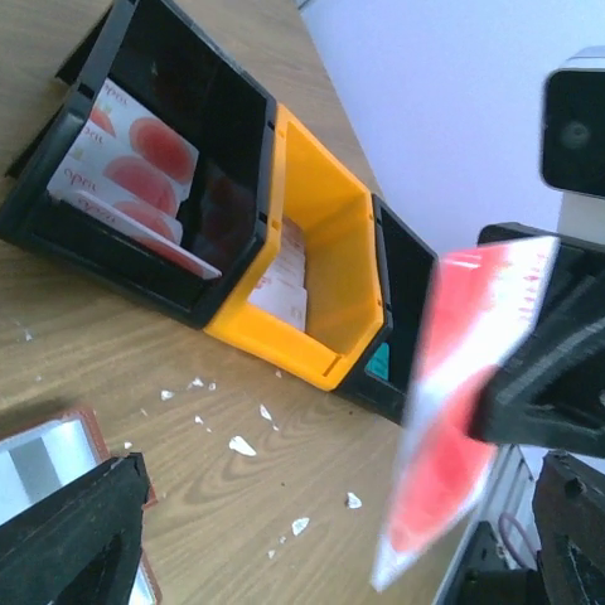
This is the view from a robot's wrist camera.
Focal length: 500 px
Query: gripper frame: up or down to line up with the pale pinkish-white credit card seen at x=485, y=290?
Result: Up.
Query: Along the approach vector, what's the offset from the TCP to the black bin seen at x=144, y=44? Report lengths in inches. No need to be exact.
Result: 12 in.
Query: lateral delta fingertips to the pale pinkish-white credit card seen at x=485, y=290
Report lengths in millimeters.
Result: 35 mm right.
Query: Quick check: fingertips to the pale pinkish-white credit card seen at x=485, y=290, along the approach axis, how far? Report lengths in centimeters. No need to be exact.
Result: 4 cm.
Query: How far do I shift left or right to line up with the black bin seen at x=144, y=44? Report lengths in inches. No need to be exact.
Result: 5 in left.
